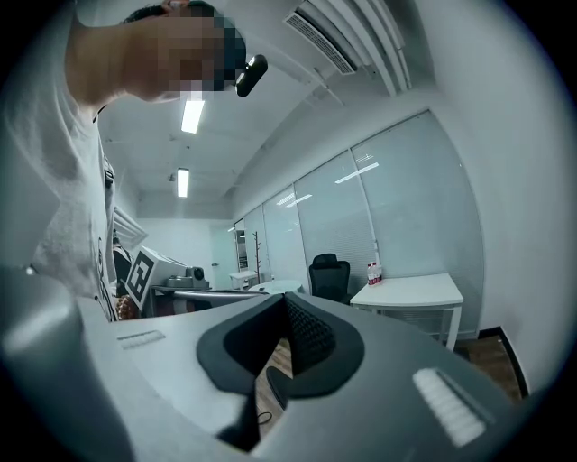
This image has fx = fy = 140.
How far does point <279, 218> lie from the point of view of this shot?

2.66 meters

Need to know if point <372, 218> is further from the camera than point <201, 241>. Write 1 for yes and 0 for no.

0

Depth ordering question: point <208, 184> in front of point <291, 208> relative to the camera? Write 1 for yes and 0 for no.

0

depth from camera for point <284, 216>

2.54 meters

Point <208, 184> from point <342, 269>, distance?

3.91 meters

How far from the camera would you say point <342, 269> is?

1.45 meters

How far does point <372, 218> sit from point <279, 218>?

1.70 meters

